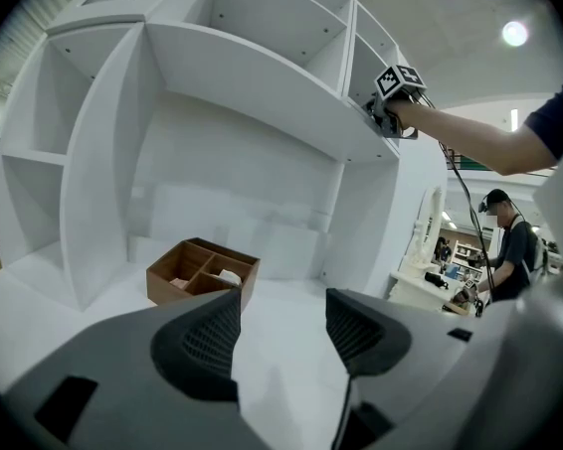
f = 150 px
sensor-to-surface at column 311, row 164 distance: 20.9 inches
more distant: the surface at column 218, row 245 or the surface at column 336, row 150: The surface at column 336, row 150
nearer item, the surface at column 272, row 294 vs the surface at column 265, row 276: The surface at column 272, row 294
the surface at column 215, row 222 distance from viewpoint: 17.2 inches
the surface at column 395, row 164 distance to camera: 15.3 inches
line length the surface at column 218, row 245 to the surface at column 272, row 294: 8.3 inches
